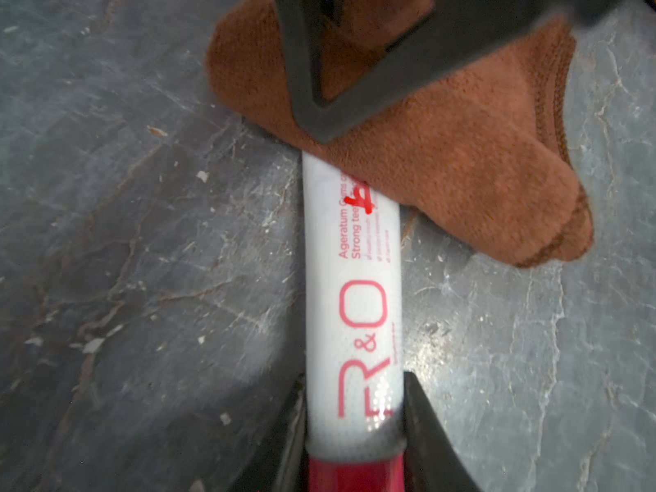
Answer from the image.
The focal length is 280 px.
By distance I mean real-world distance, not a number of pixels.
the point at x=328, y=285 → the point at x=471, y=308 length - 7.1 cm
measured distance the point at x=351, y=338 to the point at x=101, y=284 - 8.5 cm
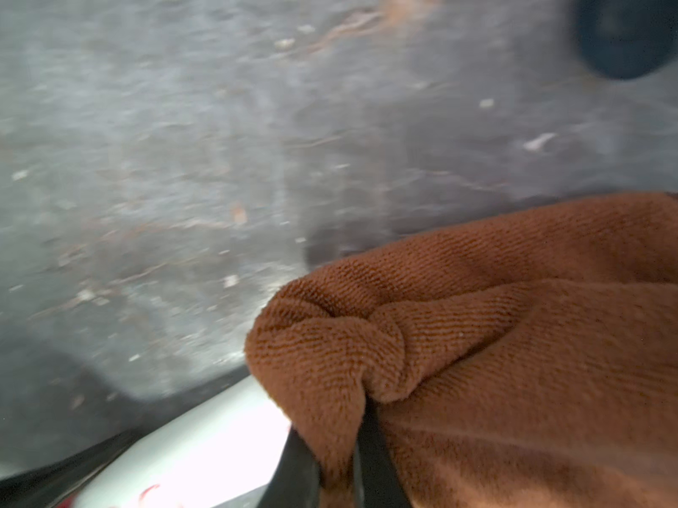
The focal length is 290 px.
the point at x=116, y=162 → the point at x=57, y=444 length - 13.9 cm
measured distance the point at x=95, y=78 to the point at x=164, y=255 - 6.0 cm
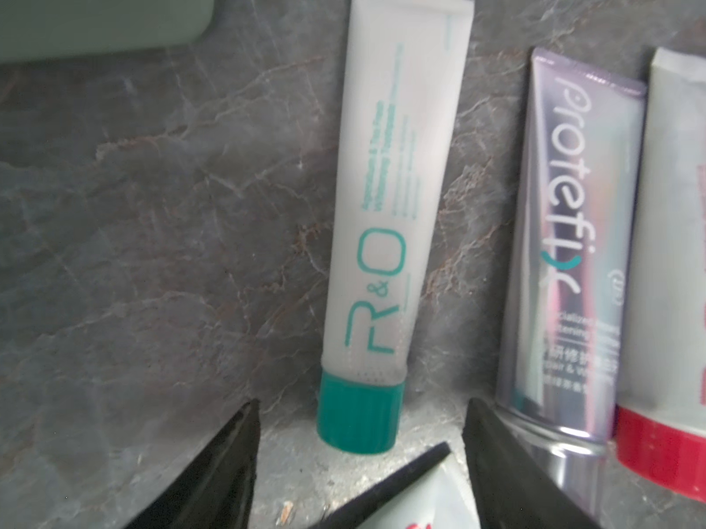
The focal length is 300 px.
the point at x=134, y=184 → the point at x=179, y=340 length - 5.6 cm
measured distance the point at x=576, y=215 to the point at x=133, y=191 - 15.9 cm
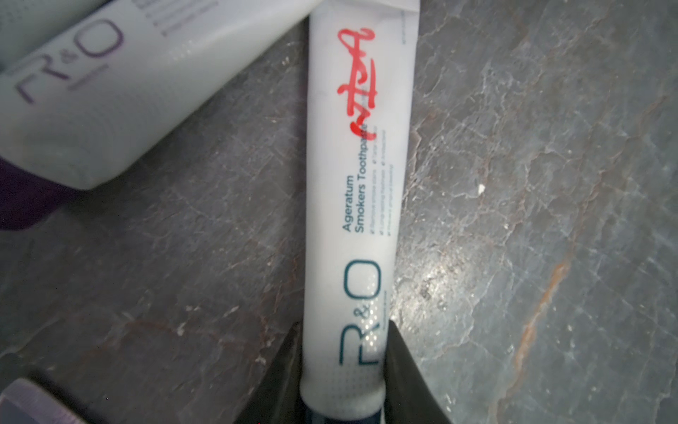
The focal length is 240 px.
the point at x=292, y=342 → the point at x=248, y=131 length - 7.7 cm
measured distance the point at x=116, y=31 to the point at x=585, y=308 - 21.8 cm
